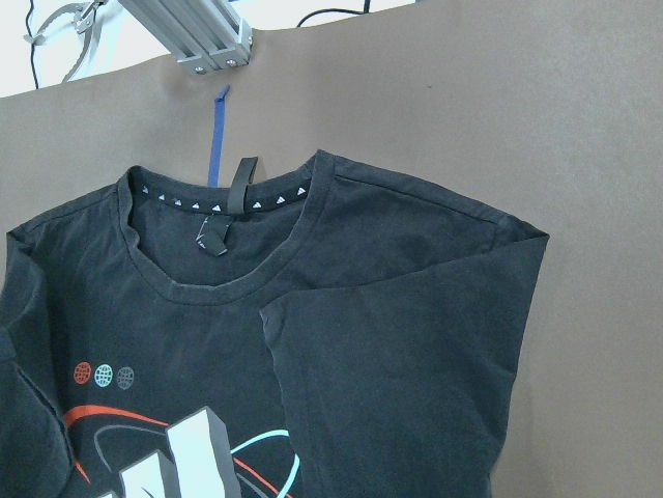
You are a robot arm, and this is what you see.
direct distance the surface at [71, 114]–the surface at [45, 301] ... 0.196 m
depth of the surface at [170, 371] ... 0.372 m
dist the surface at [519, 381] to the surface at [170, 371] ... 0.253 m
